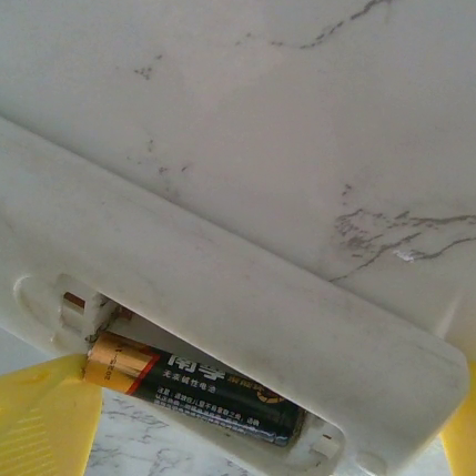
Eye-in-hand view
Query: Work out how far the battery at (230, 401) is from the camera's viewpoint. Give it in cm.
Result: 8.4
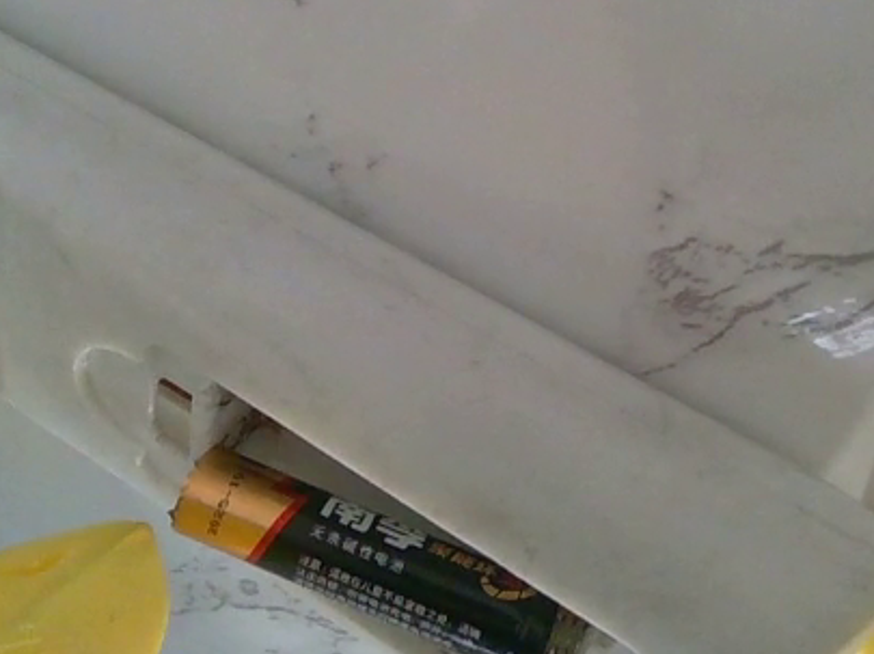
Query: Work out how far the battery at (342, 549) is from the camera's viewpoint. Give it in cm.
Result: 9.1
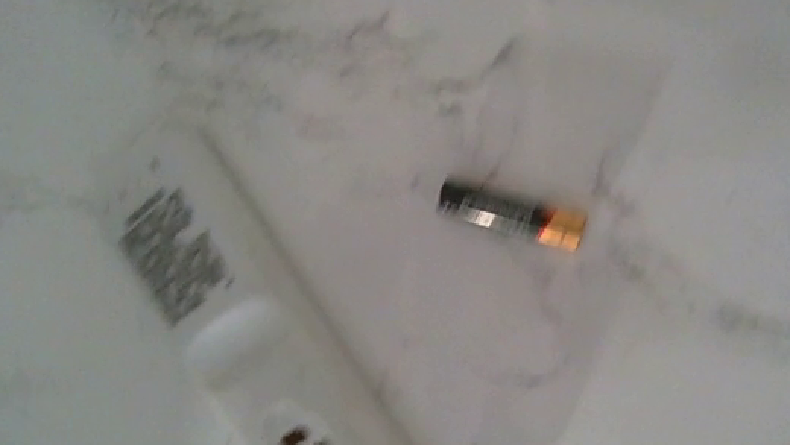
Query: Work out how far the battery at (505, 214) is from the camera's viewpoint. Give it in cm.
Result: 17.1
